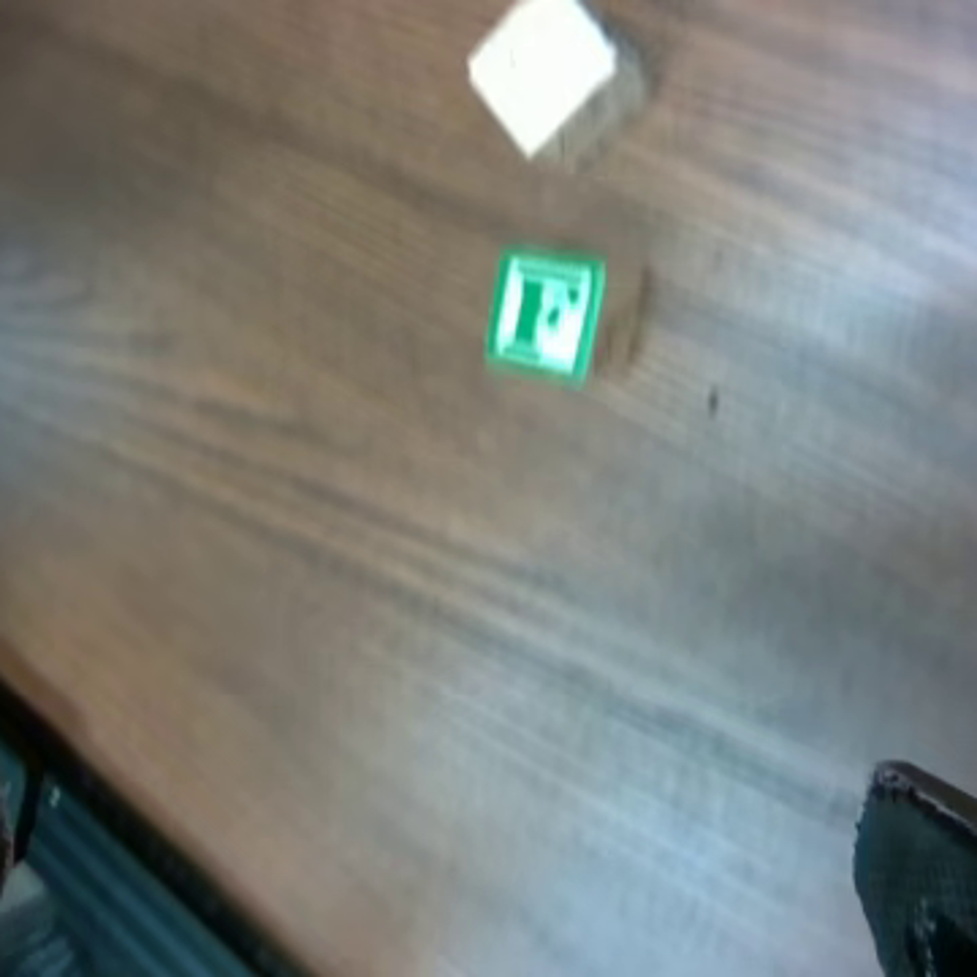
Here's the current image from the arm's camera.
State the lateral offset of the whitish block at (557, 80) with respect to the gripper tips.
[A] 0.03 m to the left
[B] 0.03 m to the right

[B]

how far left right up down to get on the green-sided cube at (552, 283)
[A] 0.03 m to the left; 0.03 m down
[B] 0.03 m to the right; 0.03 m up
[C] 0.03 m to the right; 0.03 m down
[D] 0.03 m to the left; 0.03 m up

[B]

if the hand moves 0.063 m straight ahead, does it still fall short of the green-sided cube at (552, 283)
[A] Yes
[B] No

[A]

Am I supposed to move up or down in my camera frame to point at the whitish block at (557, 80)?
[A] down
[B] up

[B]

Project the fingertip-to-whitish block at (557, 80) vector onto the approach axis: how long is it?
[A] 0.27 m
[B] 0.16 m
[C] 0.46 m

[B]

